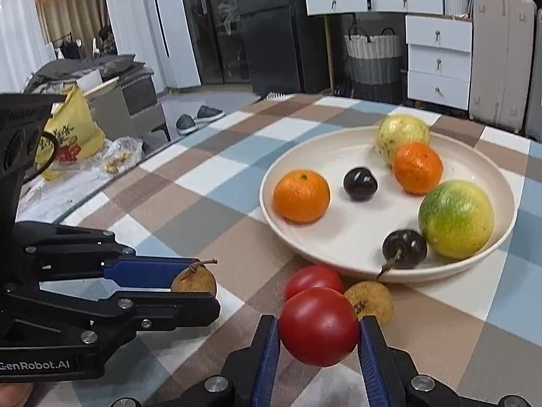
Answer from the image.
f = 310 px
Q1. For a robot that picked up the cream plate at (346, 240), which way would it carry it to reach the yellow-green fruit at (456, 215), left or right in the frame?
A. left B. right
A1. B. right

Q2. I need the yellow-green fruit at (456, 215) at the orange at (301, 197). Do I move it left or right in the picture?
A. right B. left
A2. B. left

Q3. Does the orange at (301, 197) measure less than 8 cm in width?
A. No B. Yes
A3. B. Yes

